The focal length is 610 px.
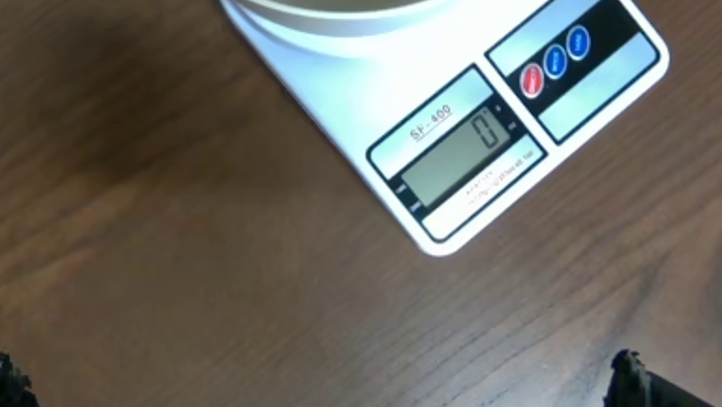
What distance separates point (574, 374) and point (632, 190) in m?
0.09

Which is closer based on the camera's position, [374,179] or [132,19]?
[374,179]

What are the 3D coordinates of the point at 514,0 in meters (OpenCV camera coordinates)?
(0.073, -0.097, 0.292)

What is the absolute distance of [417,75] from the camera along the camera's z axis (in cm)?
28.7

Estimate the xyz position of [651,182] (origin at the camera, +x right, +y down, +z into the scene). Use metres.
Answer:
(0.141, -0.010, 0.305)

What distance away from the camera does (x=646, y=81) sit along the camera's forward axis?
0.30m

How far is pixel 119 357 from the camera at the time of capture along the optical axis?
292mm

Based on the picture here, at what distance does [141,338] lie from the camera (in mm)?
293

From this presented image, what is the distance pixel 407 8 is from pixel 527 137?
0.367 feet

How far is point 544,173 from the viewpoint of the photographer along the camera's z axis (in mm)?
293

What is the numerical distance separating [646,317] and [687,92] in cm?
11.3

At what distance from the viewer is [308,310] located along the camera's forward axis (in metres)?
0.29

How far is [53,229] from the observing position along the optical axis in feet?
0.97

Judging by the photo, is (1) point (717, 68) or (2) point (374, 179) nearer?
(2) point (374, 179)

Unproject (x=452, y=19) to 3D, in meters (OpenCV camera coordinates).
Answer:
(0.043, -0.087, 0.290)

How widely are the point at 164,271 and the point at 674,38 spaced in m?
0.28

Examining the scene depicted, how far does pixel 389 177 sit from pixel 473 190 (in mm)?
40

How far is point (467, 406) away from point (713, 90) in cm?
19.6

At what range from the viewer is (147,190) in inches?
11.80

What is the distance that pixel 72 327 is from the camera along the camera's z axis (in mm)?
293
